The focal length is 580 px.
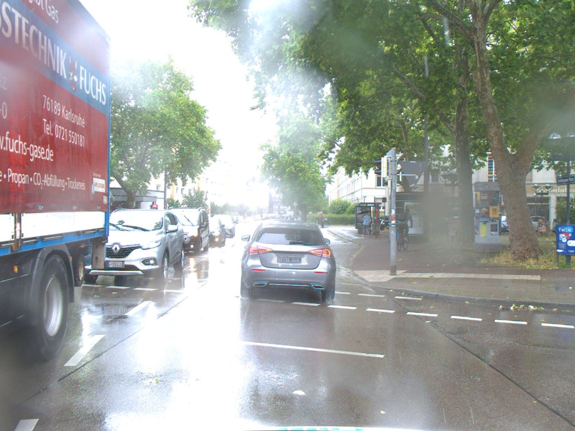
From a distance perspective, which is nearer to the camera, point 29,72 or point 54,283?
point 29,72

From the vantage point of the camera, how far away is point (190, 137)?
54203mm

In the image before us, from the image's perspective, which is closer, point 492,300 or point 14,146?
point 14,146

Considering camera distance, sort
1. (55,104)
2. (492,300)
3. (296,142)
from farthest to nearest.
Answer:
(296,142) → (492,300) → (55,104)

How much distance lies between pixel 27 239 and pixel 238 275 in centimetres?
514

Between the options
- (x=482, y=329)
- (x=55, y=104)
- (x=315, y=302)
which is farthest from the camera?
(x=315, y=302)

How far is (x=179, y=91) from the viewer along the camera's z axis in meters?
61.0

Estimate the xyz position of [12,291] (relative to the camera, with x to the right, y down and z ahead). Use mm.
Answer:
(-2246, 588, 4749)

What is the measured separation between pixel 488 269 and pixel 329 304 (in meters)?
8.65

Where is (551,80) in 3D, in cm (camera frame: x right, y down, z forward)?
(1256, -613, 2757)

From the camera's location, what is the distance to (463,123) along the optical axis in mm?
27763

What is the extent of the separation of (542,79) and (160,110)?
118 feet

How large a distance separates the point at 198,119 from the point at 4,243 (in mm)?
52104

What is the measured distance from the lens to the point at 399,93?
32063mm

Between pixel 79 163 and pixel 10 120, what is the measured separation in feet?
6.19

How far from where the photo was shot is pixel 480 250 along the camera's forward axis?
23575 millimetres

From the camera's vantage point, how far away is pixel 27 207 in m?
5.09

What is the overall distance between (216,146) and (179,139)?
582 cm

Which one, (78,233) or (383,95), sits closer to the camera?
(78,233)

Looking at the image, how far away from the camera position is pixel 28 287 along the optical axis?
536 centimetres

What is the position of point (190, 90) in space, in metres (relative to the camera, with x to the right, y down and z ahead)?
(-10.75, -13.15, 64.02)

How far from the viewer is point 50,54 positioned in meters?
5.75

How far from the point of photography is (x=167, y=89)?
2645 inches
